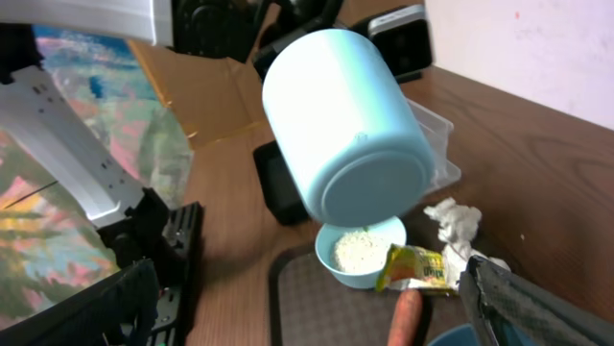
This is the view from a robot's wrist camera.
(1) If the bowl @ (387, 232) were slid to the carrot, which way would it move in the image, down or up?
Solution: down
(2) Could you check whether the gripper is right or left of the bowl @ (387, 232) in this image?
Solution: left
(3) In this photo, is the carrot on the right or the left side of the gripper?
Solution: right
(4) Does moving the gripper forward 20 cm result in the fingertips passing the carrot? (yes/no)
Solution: Yes.
